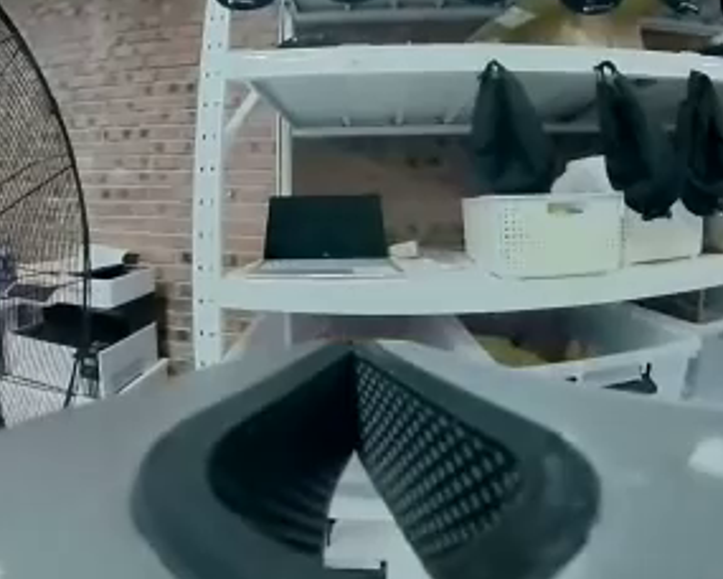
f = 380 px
The nearer to the camera, of the point at x=442, y=13 and the point at x=630, y=100, is the point at x=630, y=100.
The point at x=305, y=300 appears at a camera distance of 667 mm.
Along the camera's viewing axis, the point at x=120, y=135 is 1255 mm out.
The z-distance from the camera to the point at x=310, y=278 is 675 mm.
The estimated depth of the point at x=176, y=270 from the camera is 1345 mm.
The direct distance between the point at x=310, y=278 and the point at x=176, y=270 works out to 889 mm.
Measured from the camera, the point at x=92, y=102 is 1232 mm away.
The segment joining the point at x=120, y=135 and the point at x=442, y=13 has a length of 1316 mm.
